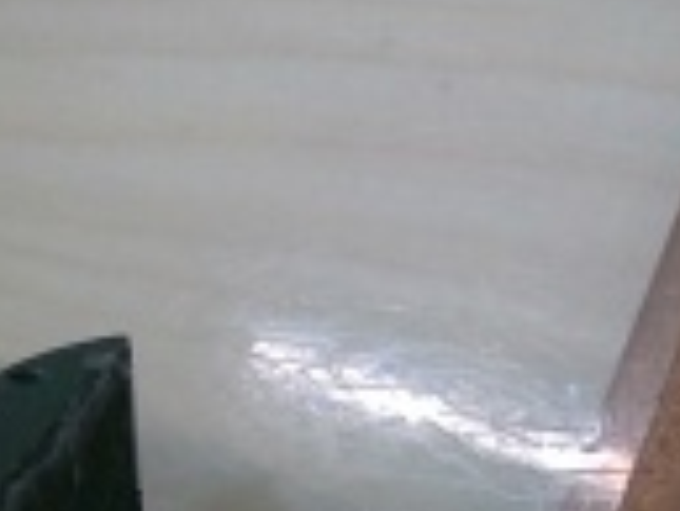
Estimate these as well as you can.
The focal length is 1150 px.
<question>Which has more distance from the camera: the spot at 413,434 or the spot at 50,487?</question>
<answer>the spot at 413,434</answer>
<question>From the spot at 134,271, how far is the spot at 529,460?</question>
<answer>roughly 0.068 m</answer>
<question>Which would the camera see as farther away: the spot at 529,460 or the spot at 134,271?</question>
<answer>the spot at 134,271</answer>
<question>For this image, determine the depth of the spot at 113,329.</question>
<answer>roughly 0.171 m</answer>
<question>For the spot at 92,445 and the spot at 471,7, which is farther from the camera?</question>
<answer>the spot at 471,7</answer>
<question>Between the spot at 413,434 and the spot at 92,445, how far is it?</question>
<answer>roughly 0.065 m</answer>
